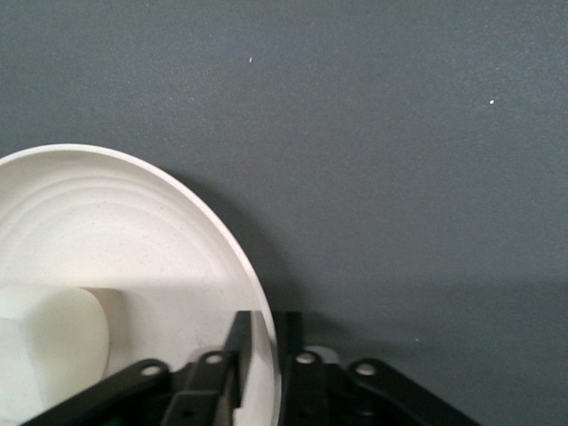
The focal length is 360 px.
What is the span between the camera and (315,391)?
9.5 cm

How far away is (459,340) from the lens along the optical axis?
159 mm

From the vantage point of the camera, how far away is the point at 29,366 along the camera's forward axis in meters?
0.134

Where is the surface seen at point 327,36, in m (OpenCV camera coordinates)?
(0.020, -0.081, 0.161)

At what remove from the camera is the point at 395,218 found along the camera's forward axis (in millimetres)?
161

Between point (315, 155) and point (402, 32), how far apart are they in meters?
0.066

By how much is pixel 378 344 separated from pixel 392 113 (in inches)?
4.18

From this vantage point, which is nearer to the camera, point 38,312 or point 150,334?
point 38,312

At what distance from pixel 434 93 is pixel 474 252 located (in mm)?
72

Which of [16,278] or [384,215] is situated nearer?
[384,215]

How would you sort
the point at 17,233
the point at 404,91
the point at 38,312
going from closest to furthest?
the point at 38,312 → the point at 404,91 → the point at 17,233

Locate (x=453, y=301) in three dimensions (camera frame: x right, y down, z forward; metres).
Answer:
(0.076, 0.040, 0.158)

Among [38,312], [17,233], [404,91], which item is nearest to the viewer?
[38,312]

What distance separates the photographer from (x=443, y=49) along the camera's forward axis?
15.3 cm

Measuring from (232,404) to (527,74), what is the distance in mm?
177

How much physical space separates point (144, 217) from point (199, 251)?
0.032 meters

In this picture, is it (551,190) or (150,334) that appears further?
(150,334)

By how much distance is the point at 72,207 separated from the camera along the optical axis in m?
0.176

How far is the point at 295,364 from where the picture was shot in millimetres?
116

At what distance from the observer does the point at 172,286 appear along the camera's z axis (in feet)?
0.571

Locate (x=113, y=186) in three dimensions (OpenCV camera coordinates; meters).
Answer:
(-0.082, -0.013, 0.169)

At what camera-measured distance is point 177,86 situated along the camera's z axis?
0.573 feet

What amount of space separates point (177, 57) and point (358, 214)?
0.117 m
